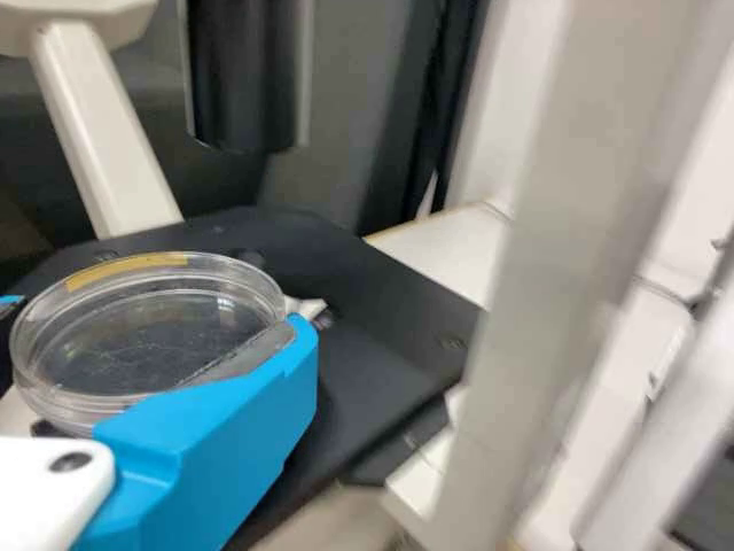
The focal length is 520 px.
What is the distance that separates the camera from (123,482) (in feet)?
0.216

